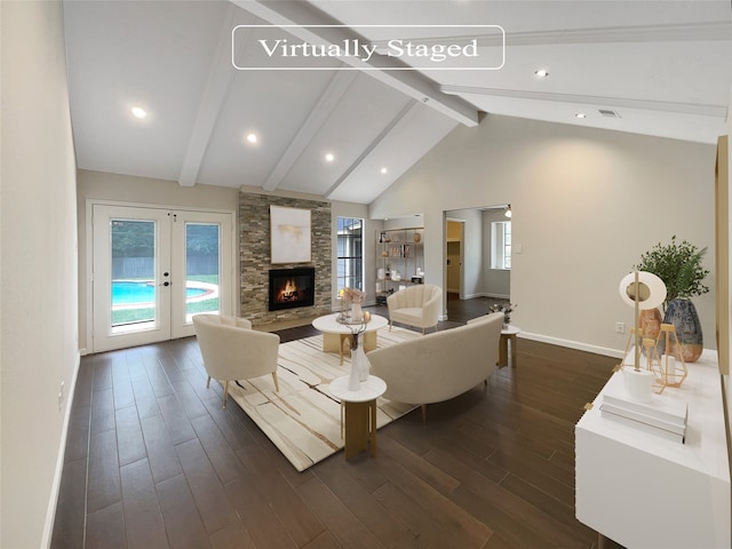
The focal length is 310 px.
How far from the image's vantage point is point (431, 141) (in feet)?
20.1

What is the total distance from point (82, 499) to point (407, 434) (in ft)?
6.93

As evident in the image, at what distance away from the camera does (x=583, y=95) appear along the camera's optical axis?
299cm

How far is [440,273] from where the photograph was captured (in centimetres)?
629

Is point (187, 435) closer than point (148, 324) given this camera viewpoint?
Yes

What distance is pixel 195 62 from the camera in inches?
129

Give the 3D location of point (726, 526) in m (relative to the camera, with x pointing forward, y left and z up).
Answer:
(1.05, -1.23, -0.86)

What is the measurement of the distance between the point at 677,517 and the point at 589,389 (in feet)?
7.52

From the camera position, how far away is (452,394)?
2.67 metres

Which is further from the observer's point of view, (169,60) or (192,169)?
(192,169)

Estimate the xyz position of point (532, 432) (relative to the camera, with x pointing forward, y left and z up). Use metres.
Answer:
(2.43, -1.31, -1.25)

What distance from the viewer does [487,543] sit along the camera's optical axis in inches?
59.9

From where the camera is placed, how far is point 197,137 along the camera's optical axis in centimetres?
420

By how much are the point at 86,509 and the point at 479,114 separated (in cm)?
662

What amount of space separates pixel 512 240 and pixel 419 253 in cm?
276

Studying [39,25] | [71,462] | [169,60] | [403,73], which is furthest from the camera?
[403,73]

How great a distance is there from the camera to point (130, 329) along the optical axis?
15.8 ft

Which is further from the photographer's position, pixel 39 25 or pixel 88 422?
pixel 88 422

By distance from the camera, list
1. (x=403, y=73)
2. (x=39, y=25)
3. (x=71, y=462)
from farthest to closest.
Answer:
(x=403, y=73) > (x=71, y=462) > (x=39, y=25)

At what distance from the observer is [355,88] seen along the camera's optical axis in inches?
174

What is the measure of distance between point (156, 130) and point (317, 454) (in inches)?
173

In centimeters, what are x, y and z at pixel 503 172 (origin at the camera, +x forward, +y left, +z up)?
(521, -232, 173)

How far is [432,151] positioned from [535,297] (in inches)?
137
